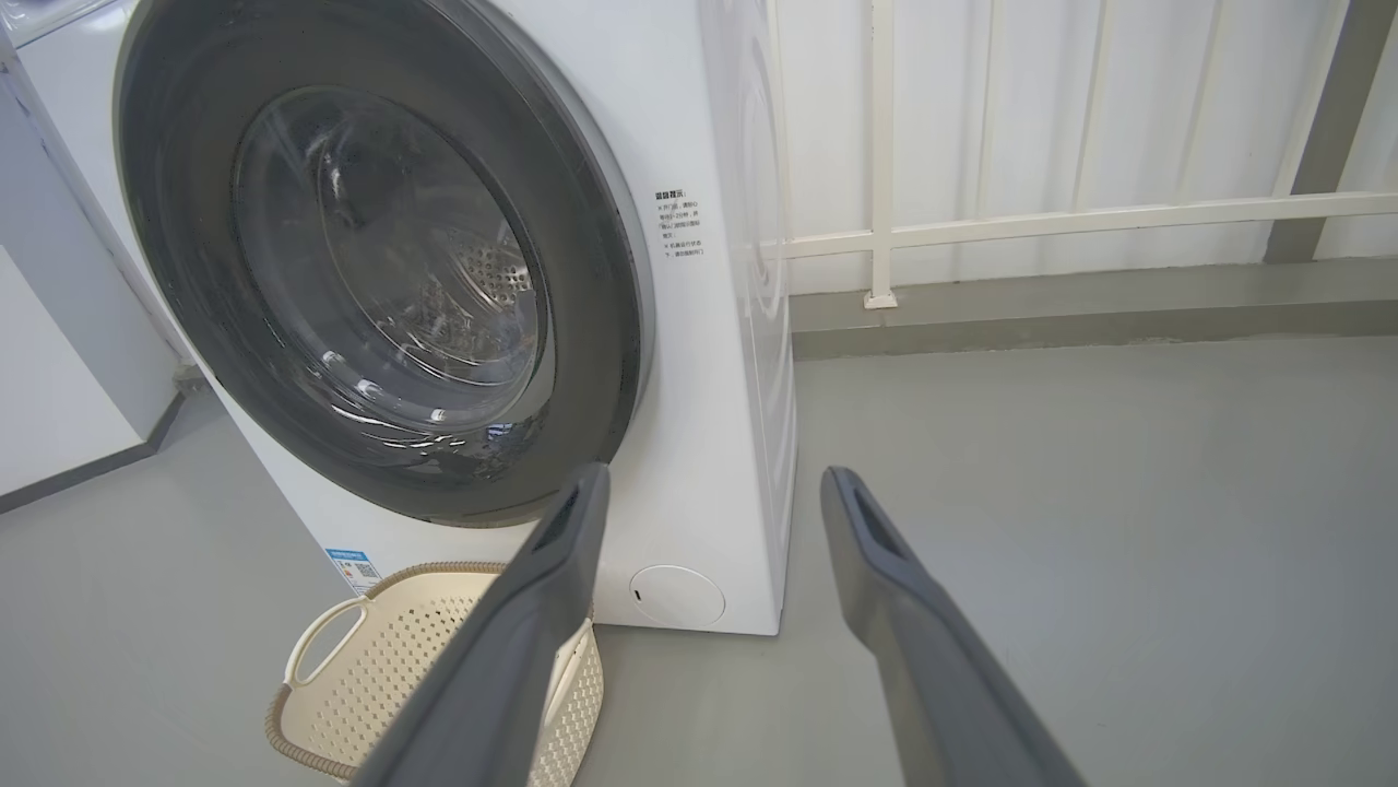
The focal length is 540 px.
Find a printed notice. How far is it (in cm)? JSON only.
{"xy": [677, 209], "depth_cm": 37.3}
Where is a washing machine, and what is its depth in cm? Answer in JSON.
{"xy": [434, 192], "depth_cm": 44.6}
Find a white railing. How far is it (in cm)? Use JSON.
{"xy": [880, 238], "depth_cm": 113.7}
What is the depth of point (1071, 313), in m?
1.037
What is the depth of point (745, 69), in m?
0.443
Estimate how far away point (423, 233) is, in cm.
47.4
